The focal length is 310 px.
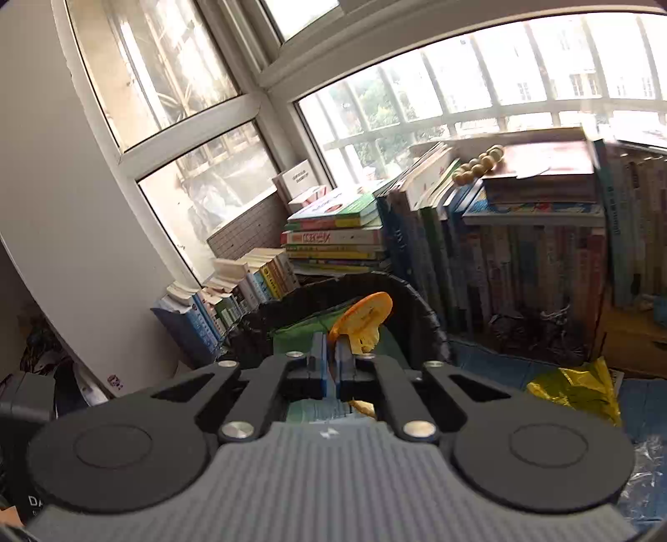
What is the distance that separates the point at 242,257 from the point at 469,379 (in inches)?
27.05

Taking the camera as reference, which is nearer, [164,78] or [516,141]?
[516,141]

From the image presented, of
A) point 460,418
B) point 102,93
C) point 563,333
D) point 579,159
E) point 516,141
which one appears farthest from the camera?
point 102,93

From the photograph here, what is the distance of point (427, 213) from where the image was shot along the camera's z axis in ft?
1.43

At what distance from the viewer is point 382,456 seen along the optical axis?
49 mm

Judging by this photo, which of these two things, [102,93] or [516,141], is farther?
[102,93]

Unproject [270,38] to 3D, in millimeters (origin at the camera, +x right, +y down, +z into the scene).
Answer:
(-158, -606, 659)

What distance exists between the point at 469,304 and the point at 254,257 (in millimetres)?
460

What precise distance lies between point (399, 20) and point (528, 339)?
58.6 centimetres

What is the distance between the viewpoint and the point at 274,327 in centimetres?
42.0

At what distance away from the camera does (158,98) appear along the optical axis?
1.980 feet

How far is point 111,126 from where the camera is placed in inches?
20.99

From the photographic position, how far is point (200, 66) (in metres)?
0.66

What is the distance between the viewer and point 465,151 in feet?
1.71

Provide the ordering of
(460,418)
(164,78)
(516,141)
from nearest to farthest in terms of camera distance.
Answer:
1. (460,418)
2. (516,141)
3. (164,78)

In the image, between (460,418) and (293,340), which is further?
(293,340)

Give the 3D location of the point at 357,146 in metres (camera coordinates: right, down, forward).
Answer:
(0.073, -0.324, 0.800)

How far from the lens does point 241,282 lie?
0.59 m

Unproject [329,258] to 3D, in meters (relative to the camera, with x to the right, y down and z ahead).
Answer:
(-0.002, -0.014, 0.605)

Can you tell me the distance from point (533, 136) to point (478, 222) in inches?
8.61

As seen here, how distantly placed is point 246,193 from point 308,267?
300 mm

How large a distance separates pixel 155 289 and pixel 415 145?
644 millimetres

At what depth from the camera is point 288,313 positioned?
1.382 feet
